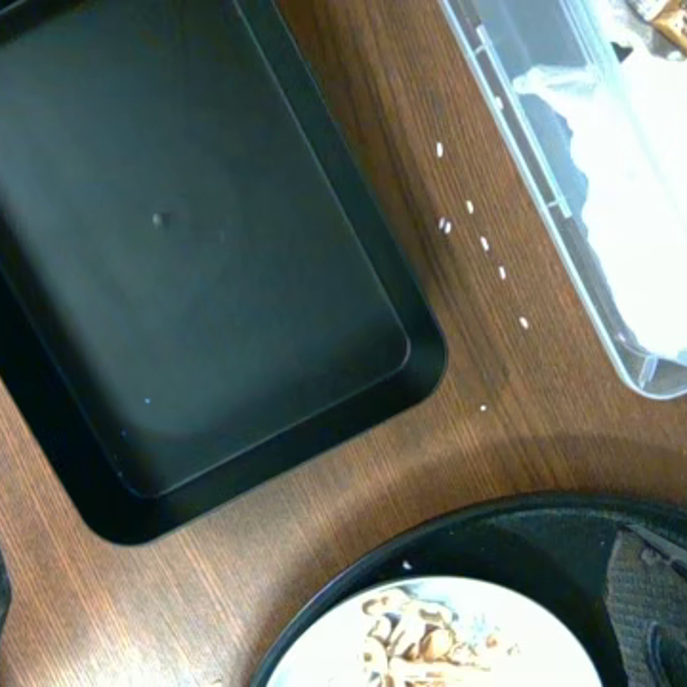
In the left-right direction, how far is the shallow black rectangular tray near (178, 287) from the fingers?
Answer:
6.8 cm to the left
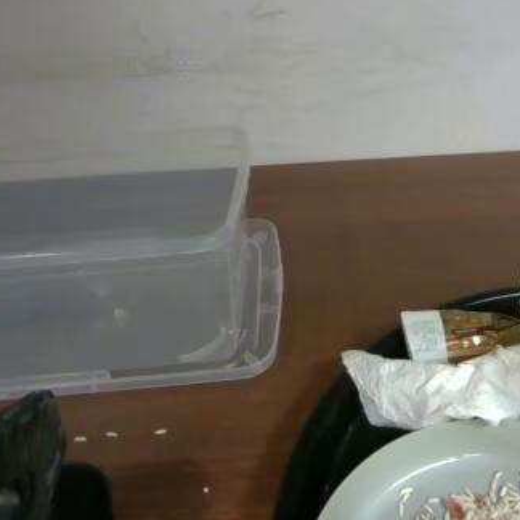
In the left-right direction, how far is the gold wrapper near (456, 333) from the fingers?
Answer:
8.2 cm to the right
